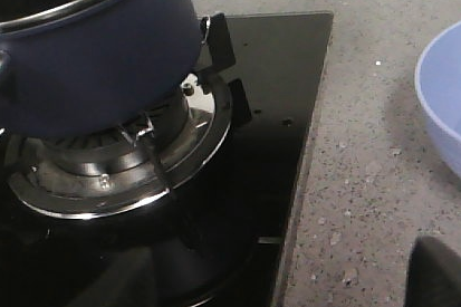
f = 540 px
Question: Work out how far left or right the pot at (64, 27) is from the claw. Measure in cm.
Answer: left by 11.3 centimeters

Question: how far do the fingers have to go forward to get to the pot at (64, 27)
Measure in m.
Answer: approximately 0.192 meters

